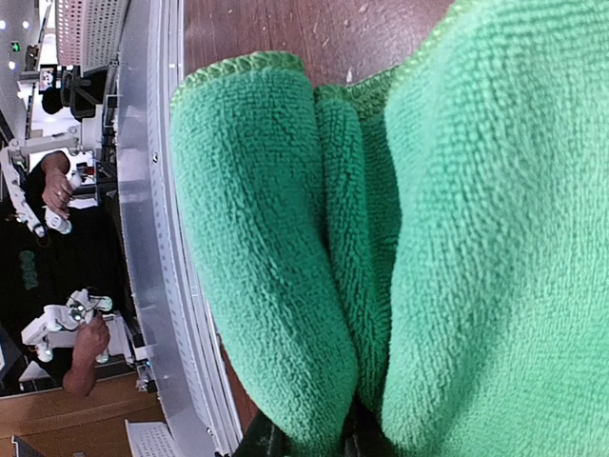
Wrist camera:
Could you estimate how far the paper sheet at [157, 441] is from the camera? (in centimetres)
58.6 cm
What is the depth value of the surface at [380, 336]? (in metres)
0.068 m
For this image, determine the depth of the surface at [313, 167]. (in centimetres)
6.8 cm
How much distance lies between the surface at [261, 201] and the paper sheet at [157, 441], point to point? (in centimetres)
81.2 cm
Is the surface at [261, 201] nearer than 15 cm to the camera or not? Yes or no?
Yes
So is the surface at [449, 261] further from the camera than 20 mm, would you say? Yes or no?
Yes
